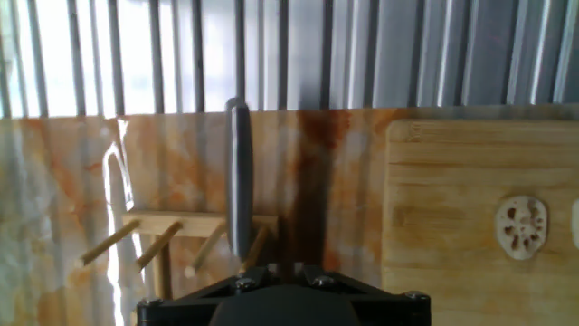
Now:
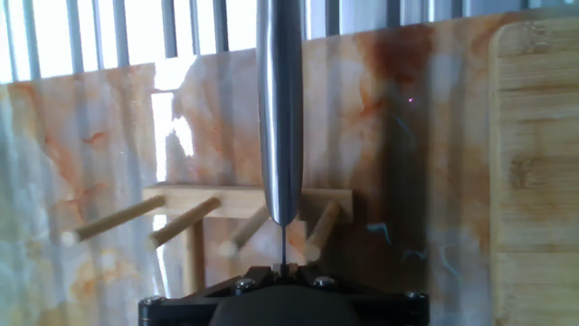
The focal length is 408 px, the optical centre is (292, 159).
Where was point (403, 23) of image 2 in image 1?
[330, 108]
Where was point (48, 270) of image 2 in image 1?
[50, 264]
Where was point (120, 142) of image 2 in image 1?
[115, 171]
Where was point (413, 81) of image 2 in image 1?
[336, 147]
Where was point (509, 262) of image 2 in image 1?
[389, 272]
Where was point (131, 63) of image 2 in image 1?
[126, 112]
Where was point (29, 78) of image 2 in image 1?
[38, 116]
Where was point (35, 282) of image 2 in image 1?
[39, 273]
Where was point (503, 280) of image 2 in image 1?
[385, 283]
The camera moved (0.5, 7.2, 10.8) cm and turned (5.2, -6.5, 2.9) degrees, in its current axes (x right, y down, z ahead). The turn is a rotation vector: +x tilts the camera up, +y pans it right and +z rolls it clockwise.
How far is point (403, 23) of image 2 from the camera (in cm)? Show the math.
In image 1: (330, 108)
Lens distortion: small
Corrected for the turn = (330, 108) rotated by (-5.2, 6.5, -2.9) degrees = (375, 142)
Parallax in y = 142 - 23 = 119 px
Pixels from centre = 142 - 159 = -17 px
Depth = (focal length · move down - pixels from centre · move ahead) / parallax = (408 · 7.2 - (-17) · 10.8) / 119 = (2937.6 - (-183.6)) / 119 = 3121.2 / 119 = 26.2 cm
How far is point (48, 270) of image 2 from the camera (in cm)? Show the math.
In image 1: (50, 264)
Lens distortion: small
Corrected for the turn = (50, 264) rotated by (-5.2, 6.5, -2.9) degrees = (109, 308)
Parallax in x = 109 - 48 = 61 px
Pixels from centre = 109 - 292 = -183 px
Depth = (focal length · move right - pixels from centre · move ahead) / parallax = (408 · 0.5 - (-183) · 10.8) / 61 = (204 - (-1976.4)) / 61 = 2180.4 / 61 = 35.7 cm
